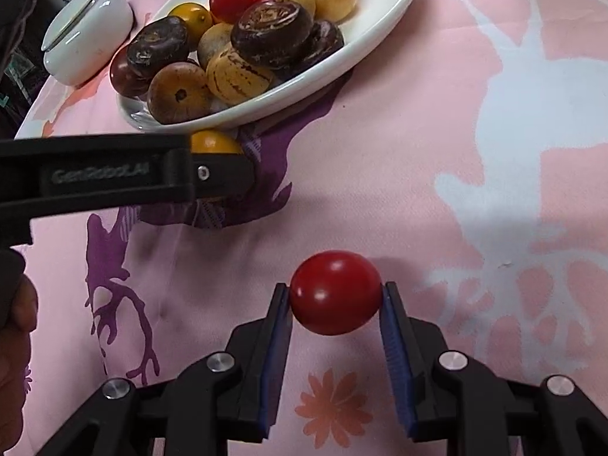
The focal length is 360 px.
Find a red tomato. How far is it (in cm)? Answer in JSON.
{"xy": [336, 291], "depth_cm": 10.9}
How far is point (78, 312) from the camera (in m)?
0.199
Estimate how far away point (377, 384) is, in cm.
12.8
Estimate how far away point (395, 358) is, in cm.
8.9
